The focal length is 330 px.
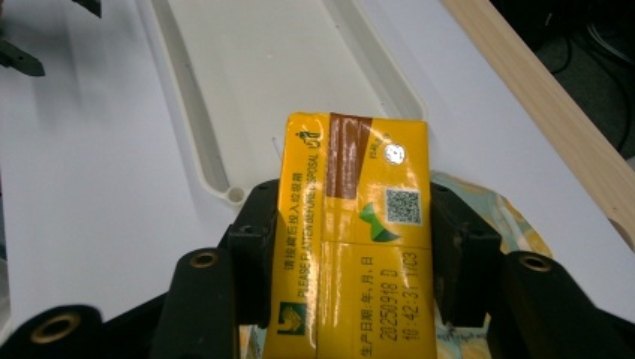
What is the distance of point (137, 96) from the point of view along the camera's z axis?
33.0 centimetres

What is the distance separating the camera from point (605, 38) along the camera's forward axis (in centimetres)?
139.9

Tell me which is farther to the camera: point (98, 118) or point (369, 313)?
point (98, 118)

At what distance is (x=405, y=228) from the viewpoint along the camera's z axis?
0.273 ft

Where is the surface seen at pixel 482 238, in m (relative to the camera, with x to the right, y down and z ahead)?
(0.035, 0.012, 0.068)

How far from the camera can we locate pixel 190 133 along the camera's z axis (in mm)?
272

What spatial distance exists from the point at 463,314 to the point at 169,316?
0.205 ft

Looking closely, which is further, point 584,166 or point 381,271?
point 584,166

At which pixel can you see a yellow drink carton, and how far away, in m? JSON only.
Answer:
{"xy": [354, 231], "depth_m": 0.083}

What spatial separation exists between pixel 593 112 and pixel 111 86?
1.622 meters

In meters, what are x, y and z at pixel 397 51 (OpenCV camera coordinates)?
(0.093, -0.147, 0.374)

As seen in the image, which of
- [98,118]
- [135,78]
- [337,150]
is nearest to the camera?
[337,150]

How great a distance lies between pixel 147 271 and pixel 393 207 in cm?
24.8

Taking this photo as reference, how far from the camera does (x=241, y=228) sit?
7.3 cm

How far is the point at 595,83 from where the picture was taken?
1331 mm

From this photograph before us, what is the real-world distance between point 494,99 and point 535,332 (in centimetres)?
36.1

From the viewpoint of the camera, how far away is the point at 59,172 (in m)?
0.292

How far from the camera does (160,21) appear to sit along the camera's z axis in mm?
333
